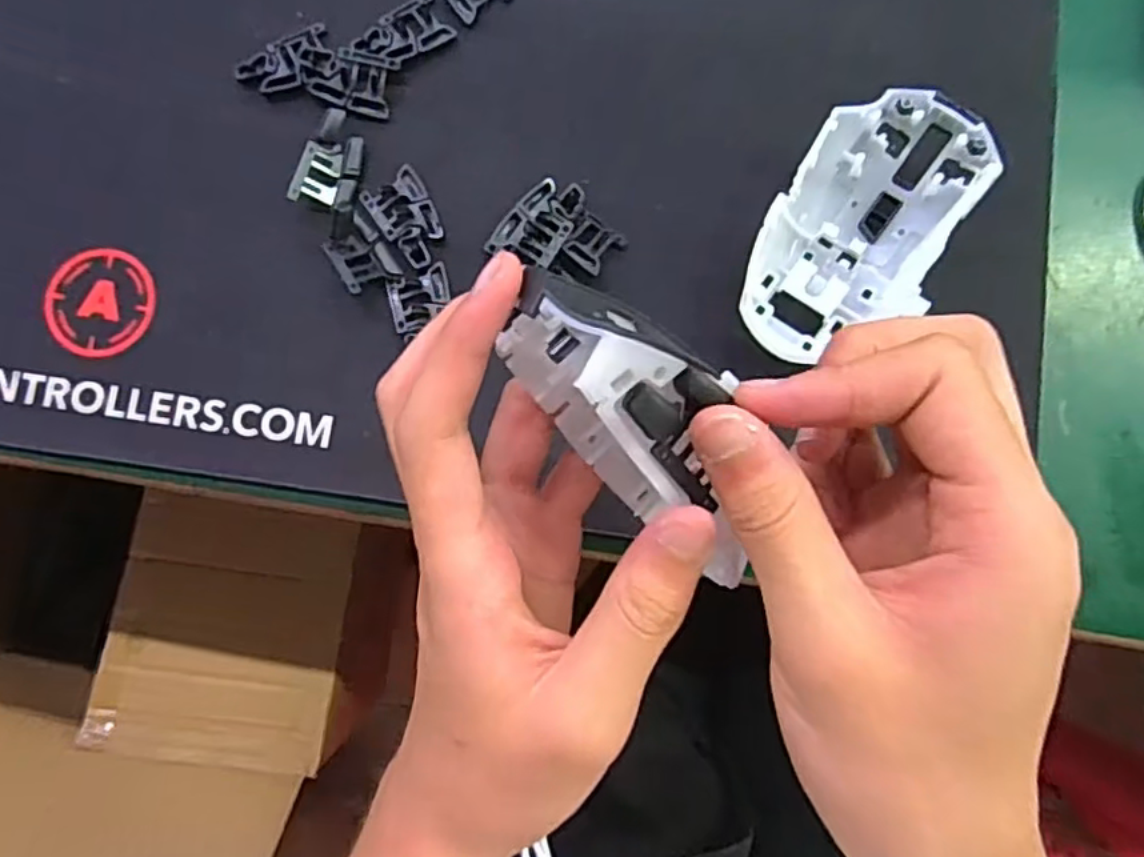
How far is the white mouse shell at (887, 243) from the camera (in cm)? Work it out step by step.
Edges: (936, 92), (790, 364)
Actual size ≈ 12.5 cm
Apparent size = √((936 − 790)² + (364 − 92)²) = 309 px
Focal length ≈ 770 px
Distance = focal length × actual size ÷ apparent size = 770 × 12.5 ÷ 309 = 31.1 cm
